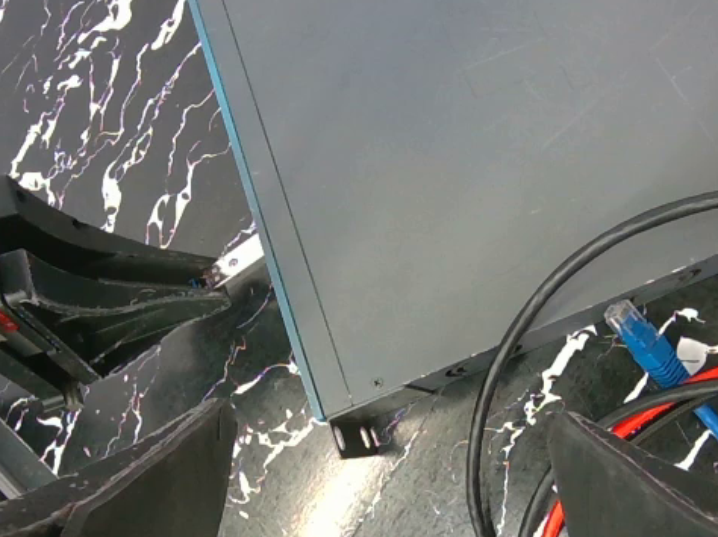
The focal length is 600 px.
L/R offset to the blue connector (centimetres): 10.6 right
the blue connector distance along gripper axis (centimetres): 7.1
